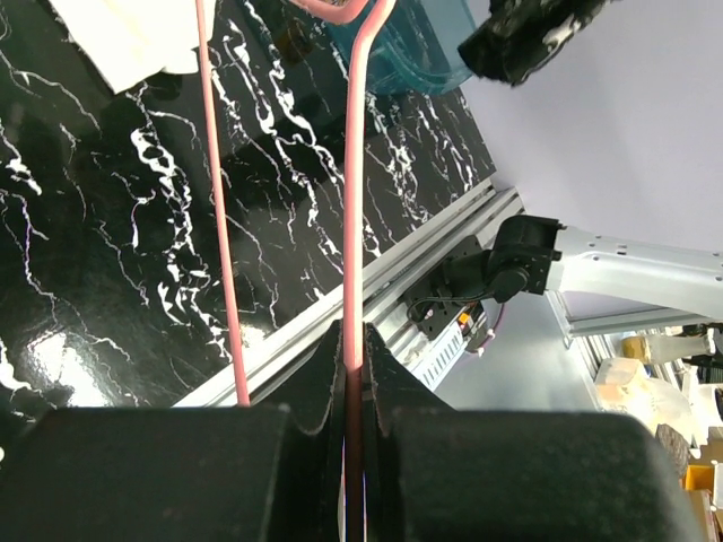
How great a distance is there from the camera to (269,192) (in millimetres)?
431

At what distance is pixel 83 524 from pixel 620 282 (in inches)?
20.62

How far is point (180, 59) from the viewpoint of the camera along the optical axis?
0.367m

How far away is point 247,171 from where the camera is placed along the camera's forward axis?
0.418m

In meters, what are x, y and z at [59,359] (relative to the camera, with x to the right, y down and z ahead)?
(-0.198, 0.055, 0.284)

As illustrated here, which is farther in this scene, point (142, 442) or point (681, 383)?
point (681, 383)

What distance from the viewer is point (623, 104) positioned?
655mm

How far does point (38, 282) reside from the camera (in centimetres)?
28.6

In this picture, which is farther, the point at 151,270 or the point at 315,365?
the point at 151,270

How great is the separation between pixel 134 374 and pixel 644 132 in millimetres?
736

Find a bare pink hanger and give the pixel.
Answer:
(355, 169)

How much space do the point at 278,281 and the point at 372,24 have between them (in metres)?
0.311

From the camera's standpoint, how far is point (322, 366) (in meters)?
0.101

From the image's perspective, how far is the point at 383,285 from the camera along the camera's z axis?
51.6 centimetres

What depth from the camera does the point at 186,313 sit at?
349 mm

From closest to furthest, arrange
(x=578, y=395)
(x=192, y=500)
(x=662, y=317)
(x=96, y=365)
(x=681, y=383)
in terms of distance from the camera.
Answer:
1. (x=192, y=500)
2. (x=96, y=365)
3. (x=662, y=317)
4. (x=578, y=395)
5. (x=681, y=383)

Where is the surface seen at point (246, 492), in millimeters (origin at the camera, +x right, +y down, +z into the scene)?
(-8, 15, 30)

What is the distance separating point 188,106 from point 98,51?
76 millimetres
